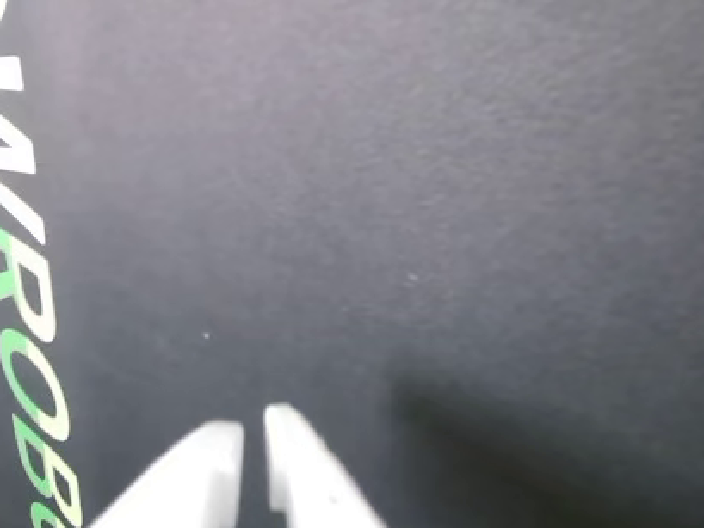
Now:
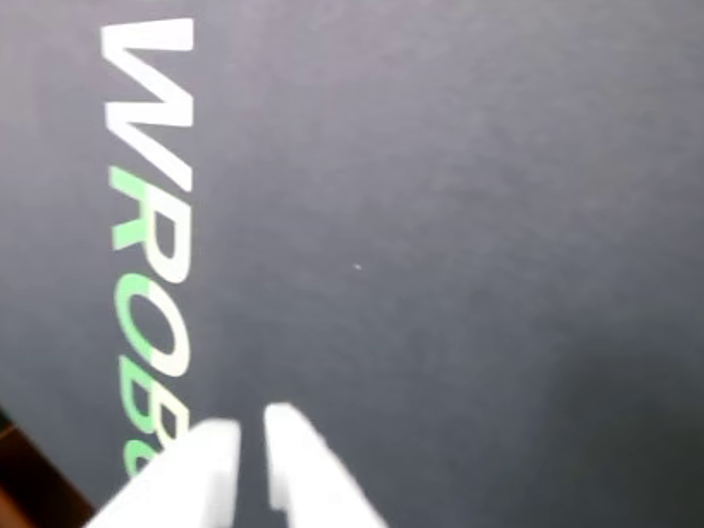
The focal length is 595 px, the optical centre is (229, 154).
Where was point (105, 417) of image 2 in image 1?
[10, 475]
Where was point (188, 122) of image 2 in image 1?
[32, 170]
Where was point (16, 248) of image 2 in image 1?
out of view
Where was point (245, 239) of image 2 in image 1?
[101, 299]
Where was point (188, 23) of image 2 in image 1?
[15, 61]
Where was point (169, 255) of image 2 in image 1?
[38, 311]
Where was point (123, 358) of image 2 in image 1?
[15, 417]
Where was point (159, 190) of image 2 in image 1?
[19, 241]
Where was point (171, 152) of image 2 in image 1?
[23, 201]
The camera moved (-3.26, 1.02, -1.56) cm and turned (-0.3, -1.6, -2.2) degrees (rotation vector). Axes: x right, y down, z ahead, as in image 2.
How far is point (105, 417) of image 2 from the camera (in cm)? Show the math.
Match in image 1: (10, 475)
Lens distortion: small
Without the rotation = (10, 475) rotated by (0.3, 1.6, 2.2) degrees = (17, 460)
Disparity in x = 17 - 105 = -88 px
Pixels from centre = 17 - 229 = -212 px
Depth = (focal length × move right - pixels from centre × move ahead) / disparity = (595 × (-3.26) - (-212) × (-1.56)) / (-88) = (-1939.7 - 330.72) / (-88) = -2270.42 / (-88) = 25.8 cm
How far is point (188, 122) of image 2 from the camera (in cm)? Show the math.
Match in image 1: (32, 170)
Lens distortion: small
Without the rotation = (32, 170) rotated by (0.3, 1.6, 2.2) degrees = (50, 160)
Disparity in x = 50 - 188 = -138 px
Pixels from centre = 50 - 229 = -179 px
Depth = (focal length × move right - pixels from centre × move ahead) / disparity = (595 × (-3.26) - (-179) × (-1.56)) / (-138) = (-1939.7 - 279.24) / (-138) = -2218.94 / (-138) = 16.1 cm
